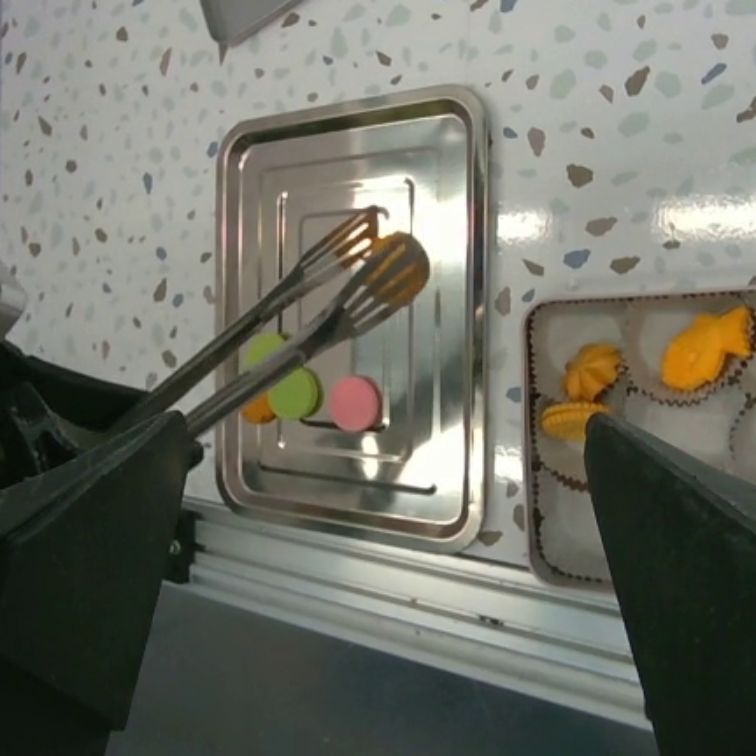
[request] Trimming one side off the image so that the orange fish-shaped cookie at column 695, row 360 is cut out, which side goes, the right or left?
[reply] right
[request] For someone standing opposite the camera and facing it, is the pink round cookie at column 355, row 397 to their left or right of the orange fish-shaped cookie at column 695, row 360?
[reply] right
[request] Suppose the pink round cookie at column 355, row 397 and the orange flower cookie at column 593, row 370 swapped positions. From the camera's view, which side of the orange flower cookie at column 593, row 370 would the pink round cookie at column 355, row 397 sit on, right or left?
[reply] right
